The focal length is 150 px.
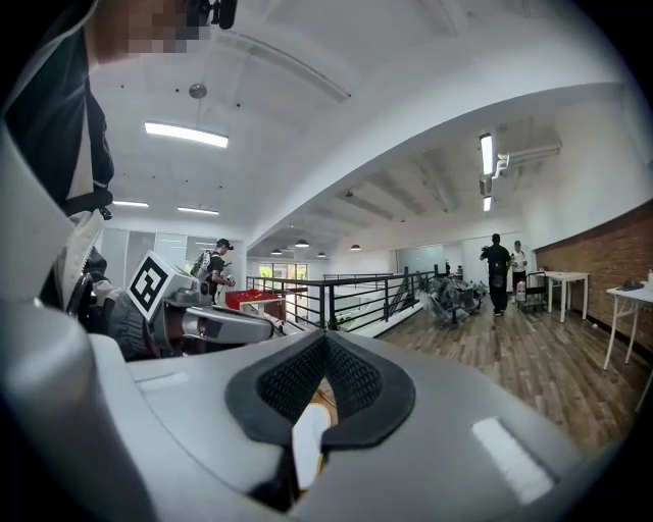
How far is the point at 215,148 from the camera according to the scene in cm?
243.9

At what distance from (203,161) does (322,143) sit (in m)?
3.01

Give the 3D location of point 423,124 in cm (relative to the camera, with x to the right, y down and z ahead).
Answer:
(76.3, -102.1, 87.0)

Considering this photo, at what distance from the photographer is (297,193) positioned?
8.120ft

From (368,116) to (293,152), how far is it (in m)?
1.91

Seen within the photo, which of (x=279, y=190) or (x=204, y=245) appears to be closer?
(x=279, y=190)

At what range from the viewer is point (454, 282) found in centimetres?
283.1

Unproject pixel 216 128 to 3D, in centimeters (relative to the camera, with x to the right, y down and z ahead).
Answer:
(-200.4, -229.3, 196.5)

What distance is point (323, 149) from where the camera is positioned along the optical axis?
1.94 metres

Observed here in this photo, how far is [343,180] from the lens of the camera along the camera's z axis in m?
1.66

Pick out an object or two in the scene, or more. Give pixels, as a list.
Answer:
- slipper [308,440]

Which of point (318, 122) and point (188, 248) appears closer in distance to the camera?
point (318, 122)

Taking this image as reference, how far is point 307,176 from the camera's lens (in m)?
2.25

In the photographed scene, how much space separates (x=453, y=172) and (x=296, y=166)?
12.119 feet

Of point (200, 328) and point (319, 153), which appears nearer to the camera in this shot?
point (200, 328)

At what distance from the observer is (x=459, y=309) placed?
7.047 ft

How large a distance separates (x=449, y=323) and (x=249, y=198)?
6.39m

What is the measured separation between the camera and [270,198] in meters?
3.65
